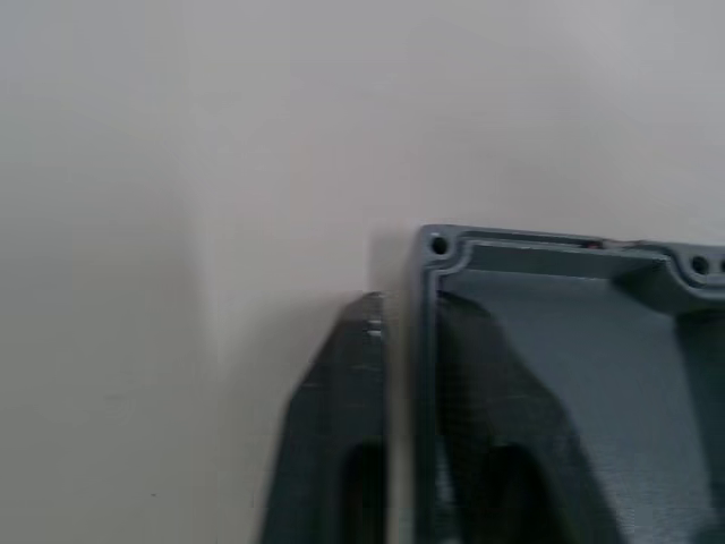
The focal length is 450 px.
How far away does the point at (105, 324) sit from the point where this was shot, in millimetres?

96 mm.

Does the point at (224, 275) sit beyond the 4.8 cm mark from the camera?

Yes.

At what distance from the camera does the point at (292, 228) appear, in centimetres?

10.7 cm.

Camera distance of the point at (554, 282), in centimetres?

10.4 cm.

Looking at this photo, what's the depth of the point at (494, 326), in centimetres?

7.7 cm.

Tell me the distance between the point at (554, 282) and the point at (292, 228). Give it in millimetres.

62 mm.

